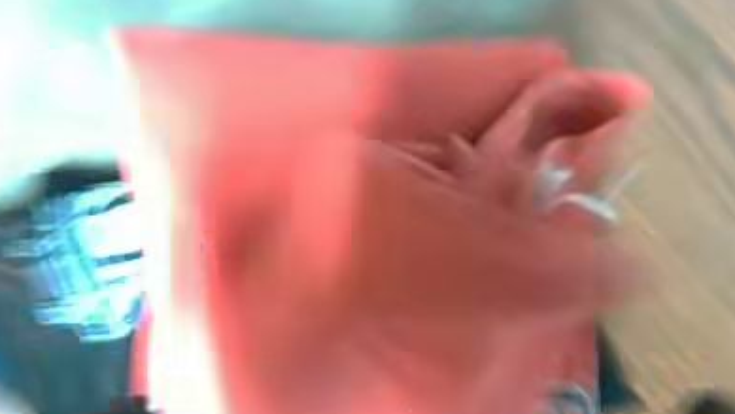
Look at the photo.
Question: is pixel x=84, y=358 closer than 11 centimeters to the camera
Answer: No.

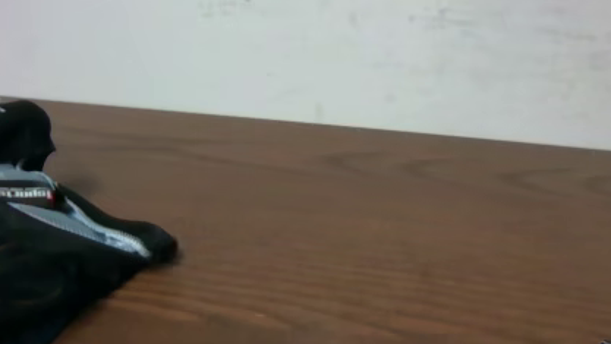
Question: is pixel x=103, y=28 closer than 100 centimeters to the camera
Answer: Yes.

